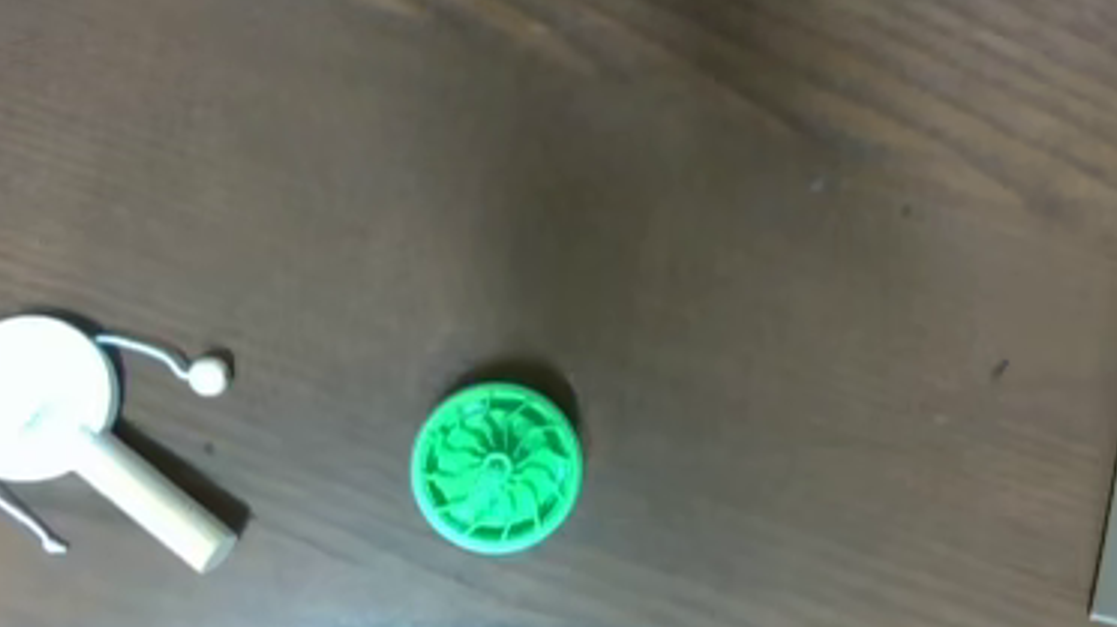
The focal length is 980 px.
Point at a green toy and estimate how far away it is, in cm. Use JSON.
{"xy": [493, 469], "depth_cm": 29.7}
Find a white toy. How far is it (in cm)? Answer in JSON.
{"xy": [37, 400], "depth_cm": 29.8}
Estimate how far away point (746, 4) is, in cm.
34.4
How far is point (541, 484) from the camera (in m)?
0.299
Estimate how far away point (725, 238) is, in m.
0.337
